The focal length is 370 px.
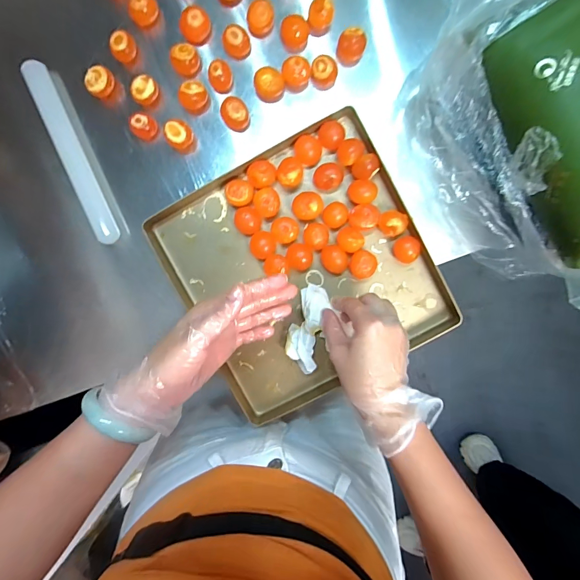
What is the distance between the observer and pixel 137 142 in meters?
0.448

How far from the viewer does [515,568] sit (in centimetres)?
28.1

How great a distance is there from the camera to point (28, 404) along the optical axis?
1.601 ft

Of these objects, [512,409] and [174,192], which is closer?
[174,192]

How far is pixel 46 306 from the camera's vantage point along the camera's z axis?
0.852 meters

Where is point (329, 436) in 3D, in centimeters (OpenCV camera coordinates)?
(5.6, 21.1, 52.9)

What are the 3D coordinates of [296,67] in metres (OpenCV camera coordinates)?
(0.008, -0.249, 0.410)

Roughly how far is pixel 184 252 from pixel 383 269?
246mm

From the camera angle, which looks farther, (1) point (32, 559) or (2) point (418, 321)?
(2) point (418, 321)

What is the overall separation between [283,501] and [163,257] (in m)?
0.298

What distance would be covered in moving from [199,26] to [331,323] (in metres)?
0.365

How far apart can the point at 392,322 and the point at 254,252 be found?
0.185 meters

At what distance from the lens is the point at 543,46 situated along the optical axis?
1.002ft

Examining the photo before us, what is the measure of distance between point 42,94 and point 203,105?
18.7 cm

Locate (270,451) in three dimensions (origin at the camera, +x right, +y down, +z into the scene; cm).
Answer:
(-2.0, 17.3, 39.1)

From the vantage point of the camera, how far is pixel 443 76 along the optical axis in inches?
13.80

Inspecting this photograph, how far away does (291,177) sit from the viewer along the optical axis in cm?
41.8

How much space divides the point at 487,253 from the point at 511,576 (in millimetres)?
309

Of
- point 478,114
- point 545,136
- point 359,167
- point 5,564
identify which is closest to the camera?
point 5,564

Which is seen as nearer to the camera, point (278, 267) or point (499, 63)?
point (499, 63)

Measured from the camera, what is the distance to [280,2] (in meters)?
0.437

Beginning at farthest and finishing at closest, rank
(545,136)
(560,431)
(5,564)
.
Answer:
(560,431), (545,136), (5,564)

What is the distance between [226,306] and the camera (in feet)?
0.924
